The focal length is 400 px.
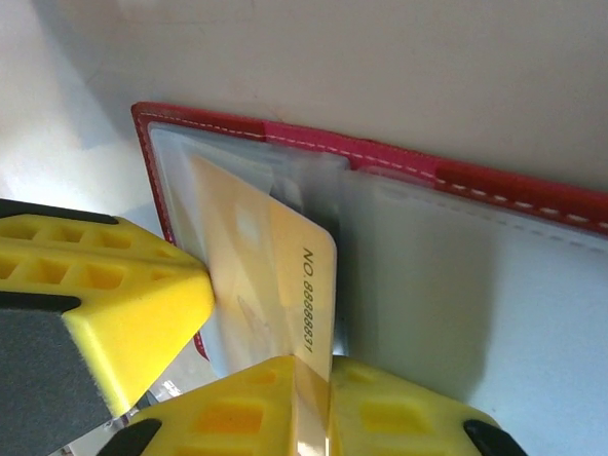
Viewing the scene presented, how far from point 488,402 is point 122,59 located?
5.33 inches

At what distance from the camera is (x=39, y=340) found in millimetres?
88

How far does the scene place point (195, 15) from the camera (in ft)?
0.30

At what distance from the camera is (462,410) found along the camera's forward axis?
66mm

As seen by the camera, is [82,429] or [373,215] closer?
[373,215]

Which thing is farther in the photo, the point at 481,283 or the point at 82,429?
the point at 82,429

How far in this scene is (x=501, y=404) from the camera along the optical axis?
67 mm

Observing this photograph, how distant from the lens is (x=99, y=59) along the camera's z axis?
14.1 centimetres

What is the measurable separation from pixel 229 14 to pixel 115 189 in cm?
12.7

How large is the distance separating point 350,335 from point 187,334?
0.05 metres

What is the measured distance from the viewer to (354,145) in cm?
7.1

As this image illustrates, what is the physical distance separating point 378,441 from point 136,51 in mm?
119

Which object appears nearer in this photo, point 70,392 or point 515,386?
point 515,386

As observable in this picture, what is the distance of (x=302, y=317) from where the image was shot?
83mm

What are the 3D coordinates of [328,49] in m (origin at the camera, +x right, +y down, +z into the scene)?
(0.004, -0.030, 0.069)

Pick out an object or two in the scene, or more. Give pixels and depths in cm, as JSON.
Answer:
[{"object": "gold card", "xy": [253, 253], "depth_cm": 9.3}]

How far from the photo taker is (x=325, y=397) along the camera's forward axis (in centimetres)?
8.3

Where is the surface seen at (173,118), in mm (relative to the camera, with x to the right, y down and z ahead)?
(-36, -30, 110)
